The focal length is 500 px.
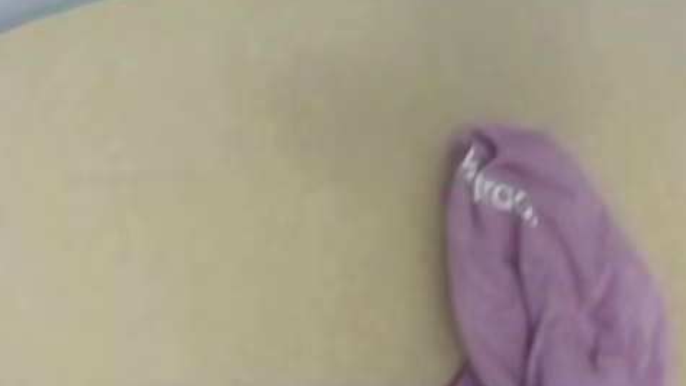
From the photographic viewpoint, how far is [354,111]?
31.0 centimetres

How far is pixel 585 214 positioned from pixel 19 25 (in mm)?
432

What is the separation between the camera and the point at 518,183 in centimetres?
31.0

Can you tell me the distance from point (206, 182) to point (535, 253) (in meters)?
0.207

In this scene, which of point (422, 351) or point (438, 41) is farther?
point (438, 41)

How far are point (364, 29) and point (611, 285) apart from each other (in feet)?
0.781

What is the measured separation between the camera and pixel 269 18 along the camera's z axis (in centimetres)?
32.3

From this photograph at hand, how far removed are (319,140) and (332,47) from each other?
68 mm

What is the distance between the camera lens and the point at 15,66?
297 mm

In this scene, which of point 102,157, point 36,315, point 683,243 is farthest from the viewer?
point 683,243

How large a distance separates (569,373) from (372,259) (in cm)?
14.8

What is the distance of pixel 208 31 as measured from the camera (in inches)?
12.45

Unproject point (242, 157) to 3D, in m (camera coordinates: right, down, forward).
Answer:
(-0.059, -0.022, 0.294)

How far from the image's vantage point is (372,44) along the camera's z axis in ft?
1.067

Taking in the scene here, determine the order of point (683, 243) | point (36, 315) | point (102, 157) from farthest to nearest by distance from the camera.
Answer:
point (683, 243) → point (102, 157) → point (36, 315)

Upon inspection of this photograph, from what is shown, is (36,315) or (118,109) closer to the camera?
(36,315)

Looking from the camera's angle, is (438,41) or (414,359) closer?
(414,359)

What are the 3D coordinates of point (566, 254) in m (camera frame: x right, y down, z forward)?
(0.145, 0.036, 0.301)

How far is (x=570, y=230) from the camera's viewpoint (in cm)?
30.6

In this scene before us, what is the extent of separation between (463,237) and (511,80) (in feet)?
0.396

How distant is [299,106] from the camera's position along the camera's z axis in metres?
0.307

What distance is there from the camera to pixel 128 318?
261 millimetres

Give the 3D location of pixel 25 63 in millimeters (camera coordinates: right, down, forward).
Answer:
(-223, -103, 299)
